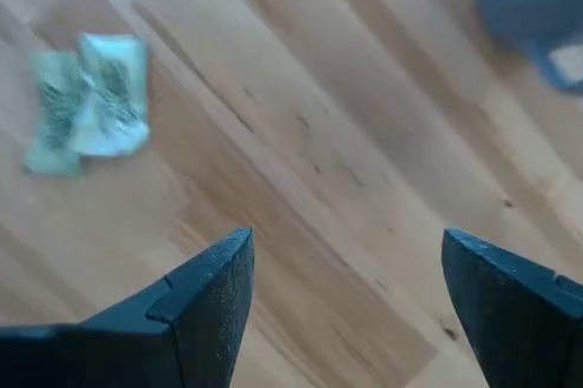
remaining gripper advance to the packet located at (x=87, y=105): 95 millimeters
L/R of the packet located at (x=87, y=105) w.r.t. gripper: left
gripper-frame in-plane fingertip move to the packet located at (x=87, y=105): 127 millimeters left, then 23 millimeters up
